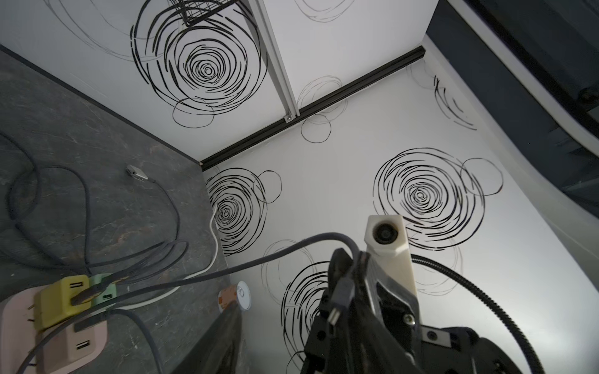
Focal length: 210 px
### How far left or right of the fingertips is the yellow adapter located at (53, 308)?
26.8 cm left.

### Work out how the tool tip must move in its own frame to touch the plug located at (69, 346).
23.9 cm left, 14.8 cm down, 6.4 cm forward.

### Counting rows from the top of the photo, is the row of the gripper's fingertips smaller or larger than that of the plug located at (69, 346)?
Smaller.

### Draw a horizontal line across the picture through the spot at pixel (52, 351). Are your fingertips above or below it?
Above.

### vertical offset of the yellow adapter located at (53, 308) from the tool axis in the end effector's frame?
12.4 cm down.

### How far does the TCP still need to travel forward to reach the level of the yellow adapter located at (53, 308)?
8.7 cm.

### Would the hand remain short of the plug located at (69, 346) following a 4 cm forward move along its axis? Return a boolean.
True

